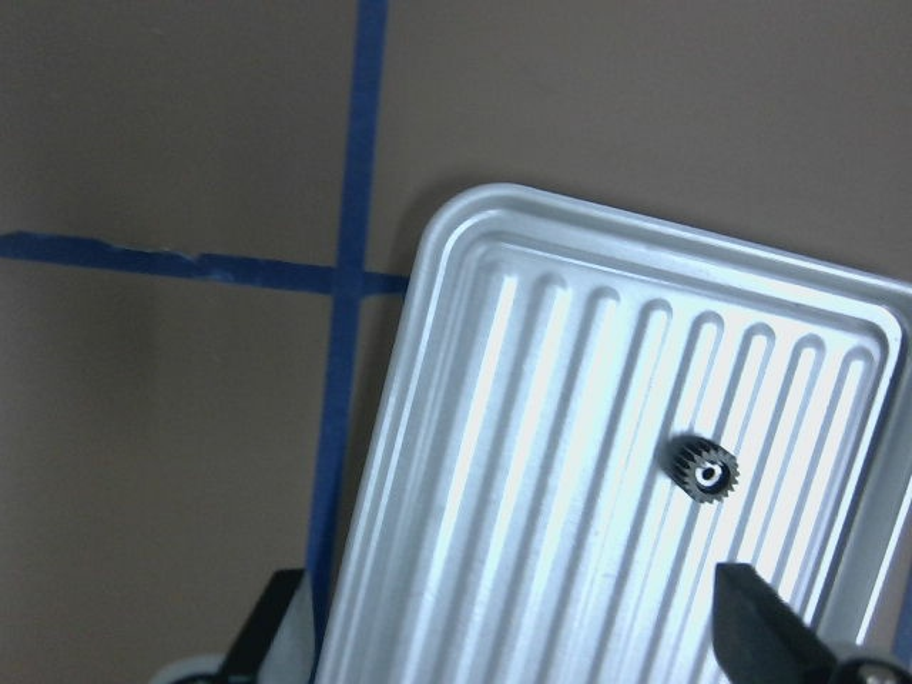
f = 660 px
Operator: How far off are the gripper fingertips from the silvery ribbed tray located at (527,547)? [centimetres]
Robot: Around 9.5 centimetres.
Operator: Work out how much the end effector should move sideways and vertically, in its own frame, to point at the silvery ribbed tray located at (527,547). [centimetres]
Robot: 1.4 centimetres to the right and 3.1 centimetres down.
